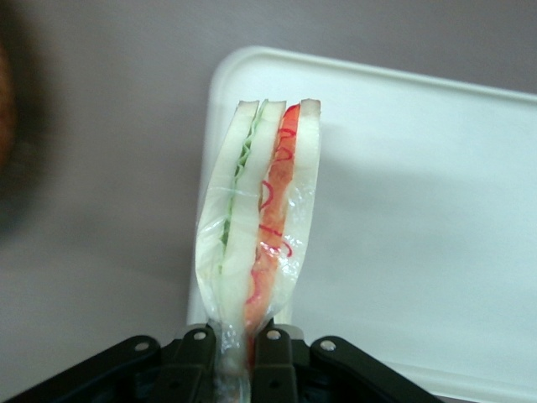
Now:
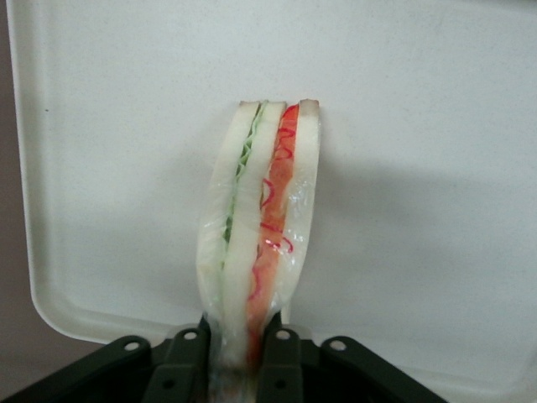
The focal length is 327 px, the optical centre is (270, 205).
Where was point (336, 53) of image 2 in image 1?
[452, 147]
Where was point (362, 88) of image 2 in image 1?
[468, 172]
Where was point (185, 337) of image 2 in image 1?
on the gripper
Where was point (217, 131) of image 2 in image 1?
[354, 201]
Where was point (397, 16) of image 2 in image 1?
[500, 123]
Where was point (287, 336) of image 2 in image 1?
on the gripper
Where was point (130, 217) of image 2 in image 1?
hidden
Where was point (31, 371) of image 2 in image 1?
hidden
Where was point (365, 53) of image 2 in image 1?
[474, 148]
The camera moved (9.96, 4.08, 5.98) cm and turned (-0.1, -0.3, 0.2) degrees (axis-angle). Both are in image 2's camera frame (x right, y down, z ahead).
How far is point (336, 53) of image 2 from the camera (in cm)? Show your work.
Match in image 1: (452, 147)
Lens distortion: small
Corrected for the turn = (452, 147) rotated by (0.1, 0.3, -0.2) degrees = (454, 146)
Disparity in x = 454 - 336 = 118 px
Pixels from centre = 454 - 270 = 184 px
Depth = (focal length · move right - pixels from centre · move ahead) / disparity = (327 · 9.96 - 184 · 5.98) / 118 = (3256.92 - 1100.32) / 118 = 2156.6 / 118 = 18.3 cm
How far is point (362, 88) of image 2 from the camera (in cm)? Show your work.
Match in image 1: (468, 172)
Lens distortion: small
Corrected for the turn = (468, 172) rotated by (0.1, 0.3, -0.2) degrees = (470, 171)
Disparity in x = 470 - 362 = 108 px
Pixels from centre = 470 - 270 = 200 px
Depth = (focal length · move right - pixels from centre · move ahead) / disparity = (327 · 9.96 - 200 · 5.98) / 108 = (3256.92 - 1196) / 108 = 2060.92 / 108 = 19.1 cm
